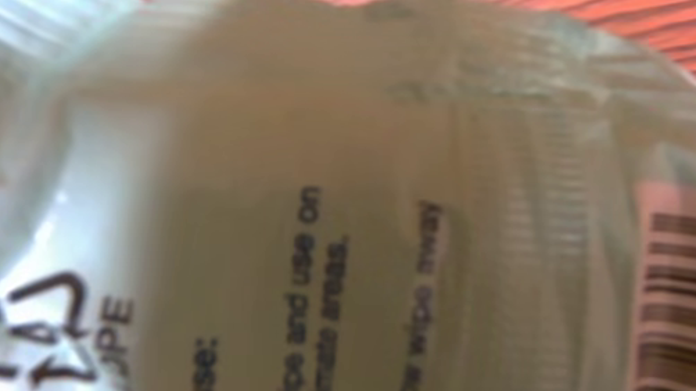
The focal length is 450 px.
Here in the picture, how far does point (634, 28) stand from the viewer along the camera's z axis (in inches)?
7.00

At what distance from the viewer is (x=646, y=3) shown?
6.87 inches

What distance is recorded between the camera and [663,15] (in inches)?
6.89

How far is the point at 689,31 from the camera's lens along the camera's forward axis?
17.5 cm

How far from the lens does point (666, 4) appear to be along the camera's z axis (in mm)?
174

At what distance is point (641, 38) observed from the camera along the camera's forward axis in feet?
0.586

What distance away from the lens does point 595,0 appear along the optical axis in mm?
177
